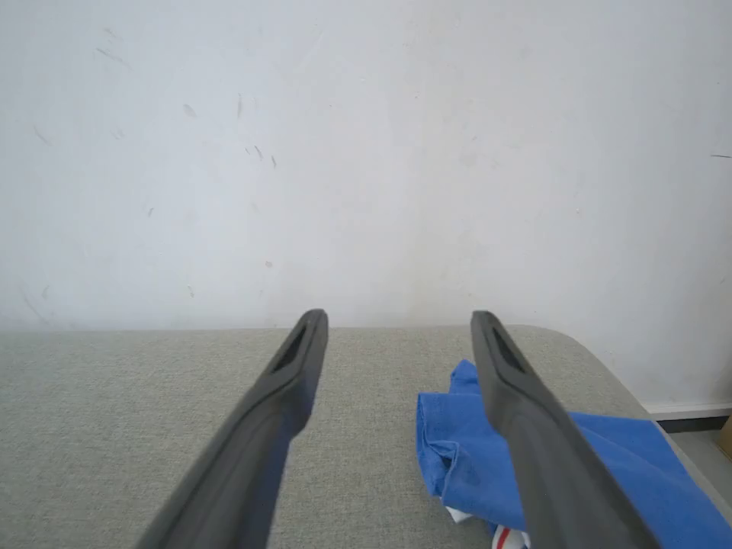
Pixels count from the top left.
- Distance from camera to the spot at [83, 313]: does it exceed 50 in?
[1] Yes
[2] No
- 2
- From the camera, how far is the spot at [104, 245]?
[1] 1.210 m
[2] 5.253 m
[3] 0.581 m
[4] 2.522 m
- 3
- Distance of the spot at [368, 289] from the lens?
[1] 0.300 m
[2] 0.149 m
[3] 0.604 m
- 3
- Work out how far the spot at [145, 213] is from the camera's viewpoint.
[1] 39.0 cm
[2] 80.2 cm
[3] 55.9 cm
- 3
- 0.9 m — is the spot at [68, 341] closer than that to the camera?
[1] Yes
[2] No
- 1
